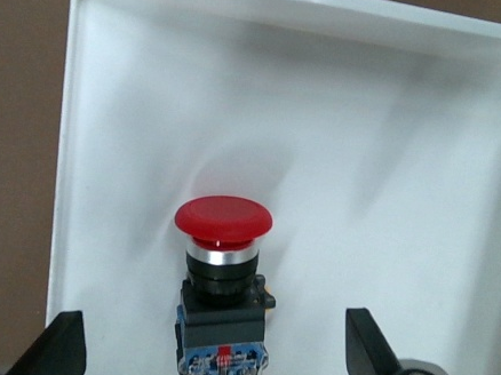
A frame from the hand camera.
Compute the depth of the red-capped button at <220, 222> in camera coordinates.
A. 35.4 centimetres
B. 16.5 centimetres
B
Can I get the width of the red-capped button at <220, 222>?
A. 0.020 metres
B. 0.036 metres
B
